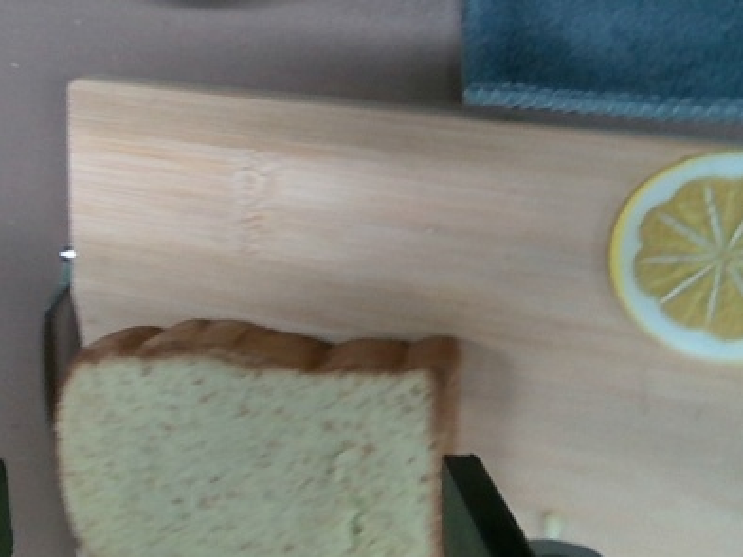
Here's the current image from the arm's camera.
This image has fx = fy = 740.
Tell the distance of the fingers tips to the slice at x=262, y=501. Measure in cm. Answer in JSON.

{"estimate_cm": 9.5}

